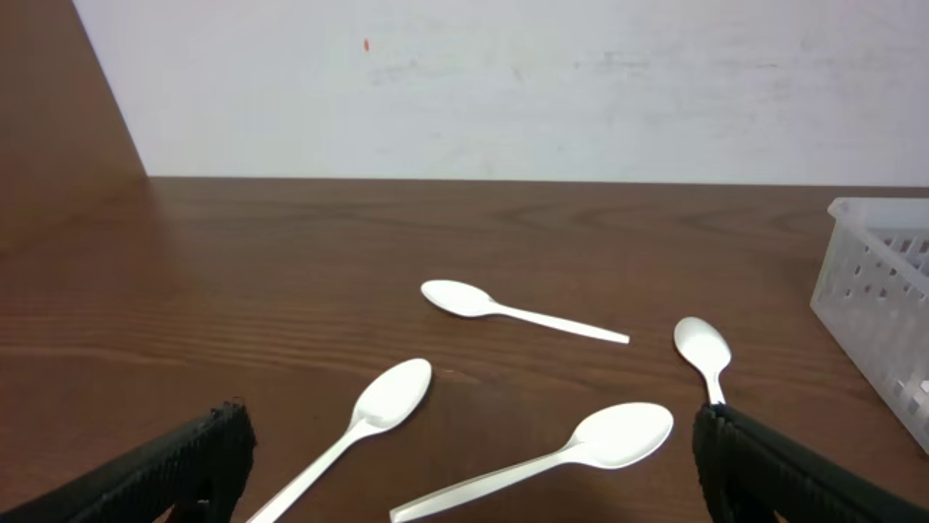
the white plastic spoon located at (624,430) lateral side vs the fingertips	right
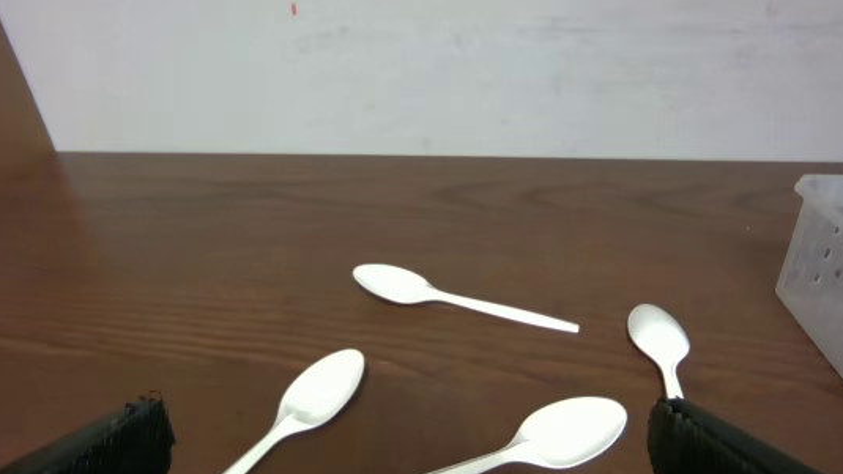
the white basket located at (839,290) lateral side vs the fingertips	right
